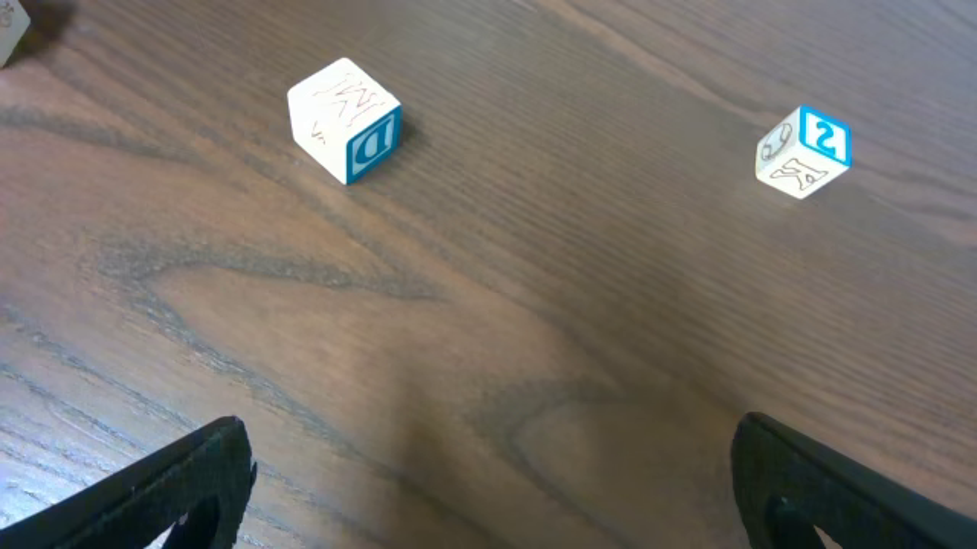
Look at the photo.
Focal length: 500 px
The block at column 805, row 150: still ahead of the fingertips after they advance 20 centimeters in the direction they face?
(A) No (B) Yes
(A) No

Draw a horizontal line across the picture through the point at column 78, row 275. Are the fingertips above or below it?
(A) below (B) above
(A) below

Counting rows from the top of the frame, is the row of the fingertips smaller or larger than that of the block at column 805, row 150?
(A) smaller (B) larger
(B) larger

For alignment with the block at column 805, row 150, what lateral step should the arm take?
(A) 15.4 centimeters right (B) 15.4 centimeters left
(A) 15.4 centimeters right

